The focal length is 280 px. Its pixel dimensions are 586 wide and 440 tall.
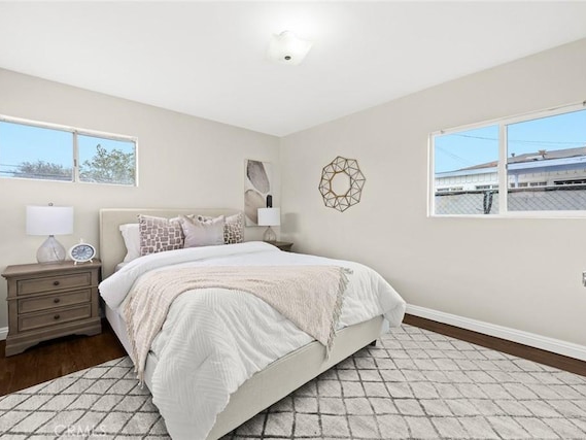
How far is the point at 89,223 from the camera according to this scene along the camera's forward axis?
2830 mm

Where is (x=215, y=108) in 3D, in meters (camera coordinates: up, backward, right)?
(1.37, -3.44, -0.96)

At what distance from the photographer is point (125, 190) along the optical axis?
3.08 m

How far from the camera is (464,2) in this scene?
1.85 m

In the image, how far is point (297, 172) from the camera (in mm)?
4471

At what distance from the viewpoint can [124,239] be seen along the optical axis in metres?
2.86

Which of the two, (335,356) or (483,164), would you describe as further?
(483,164)

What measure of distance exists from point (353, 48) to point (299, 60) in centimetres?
46

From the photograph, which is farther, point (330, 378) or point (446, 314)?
point (446, 314)

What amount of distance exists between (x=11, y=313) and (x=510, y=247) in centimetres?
417

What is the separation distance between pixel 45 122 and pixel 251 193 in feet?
8.20

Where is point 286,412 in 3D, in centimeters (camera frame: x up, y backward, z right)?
(-107, -157, -4)

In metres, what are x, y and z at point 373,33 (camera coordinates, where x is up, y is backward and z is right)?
(1.37, -2.11, 0.58)

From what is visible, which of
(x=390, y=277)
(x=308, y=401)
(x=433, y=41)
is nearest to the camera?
(x=308, y=401)

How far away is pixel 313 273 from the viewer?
76.5 inches

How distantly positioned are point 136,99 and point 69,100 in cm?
63

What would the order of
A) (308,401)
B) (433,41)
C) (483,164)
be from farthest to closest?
(483,164), (433,41), (308,401)

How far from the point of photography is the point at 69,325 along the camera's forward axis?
2370 millimetres

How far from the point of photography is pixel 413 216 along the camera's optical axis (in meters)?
3.19

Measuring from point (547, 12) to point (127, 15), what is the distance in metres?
2.80

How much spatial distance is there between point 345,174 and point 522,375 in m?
2.60

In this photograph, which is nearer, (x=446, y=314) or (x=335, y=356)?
(x=335, y=356)

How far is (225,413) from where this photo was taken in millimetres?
1277
